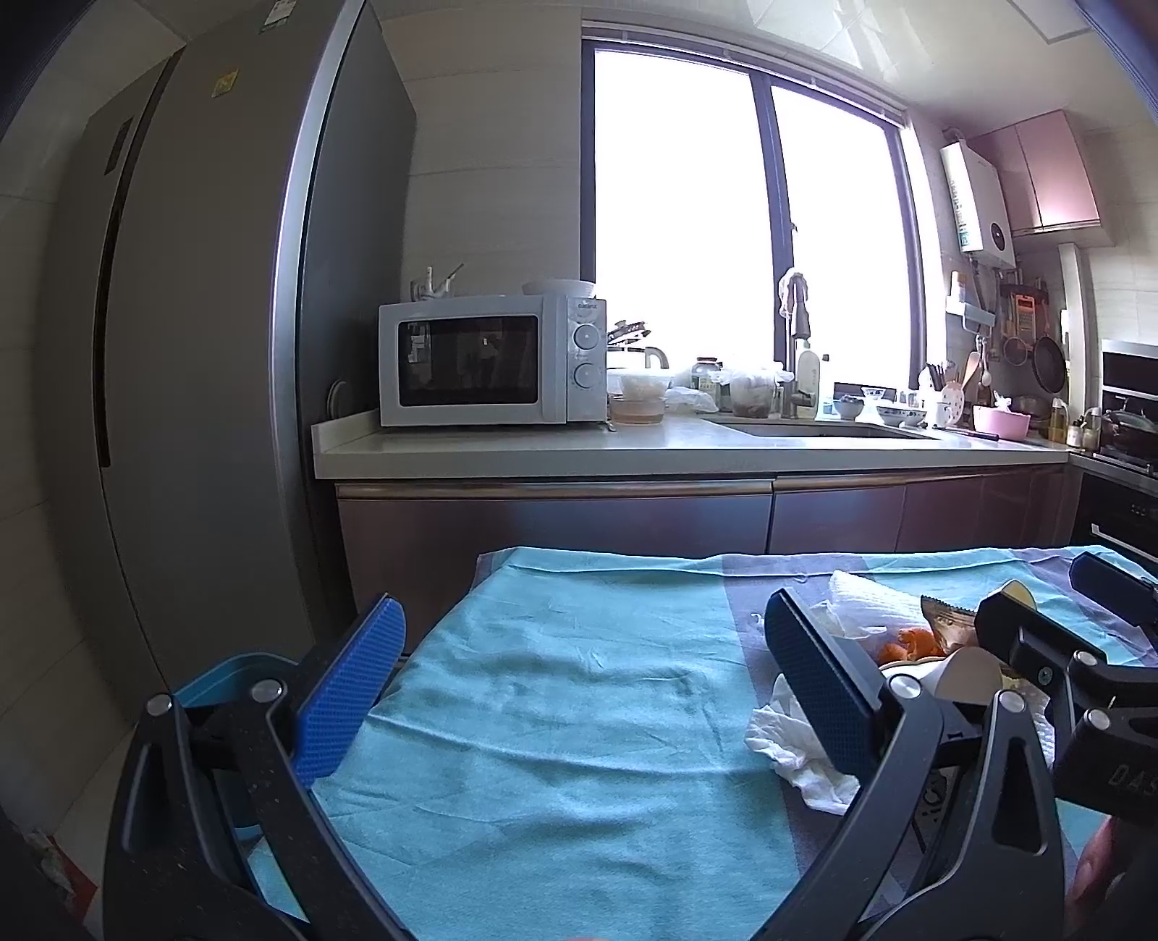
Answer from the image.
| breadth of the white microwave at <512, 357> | 24.9 centimeters. |
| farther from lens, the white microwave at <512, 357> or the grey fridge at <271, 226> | The white microwave. |
